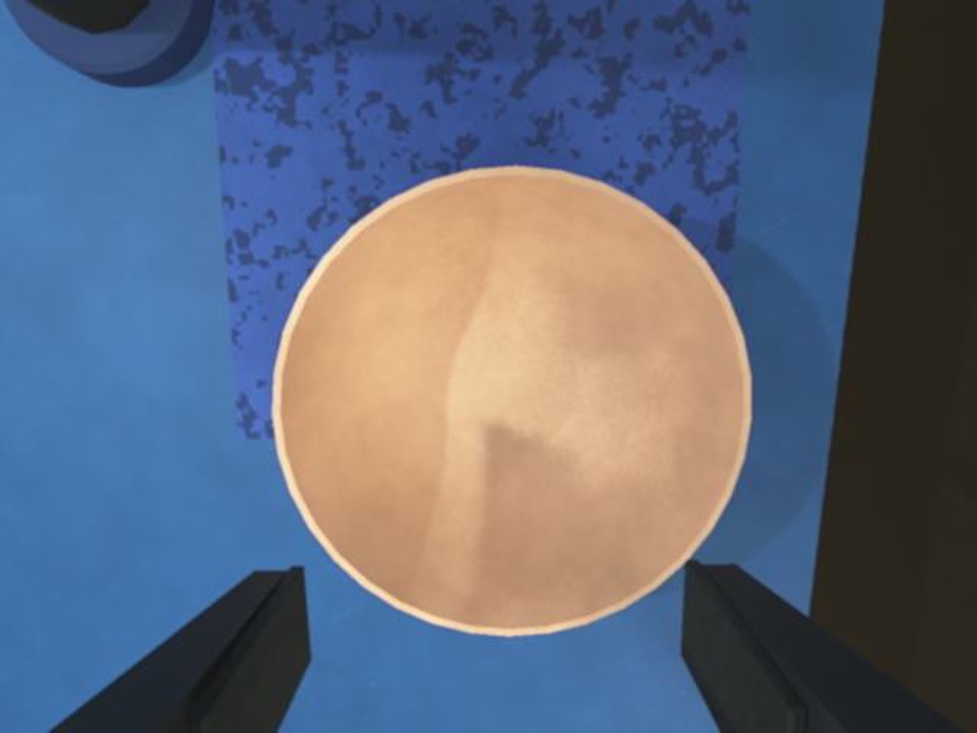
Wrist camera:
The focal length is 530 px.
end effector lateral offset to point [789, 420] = Right by 16.2 centimetres.
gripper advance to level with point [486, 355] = 19.3 centimetres.
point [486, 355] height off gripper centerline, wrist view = Up by 1.5 centimetres.
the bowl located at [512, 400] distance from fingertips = 19.3 centimetres.
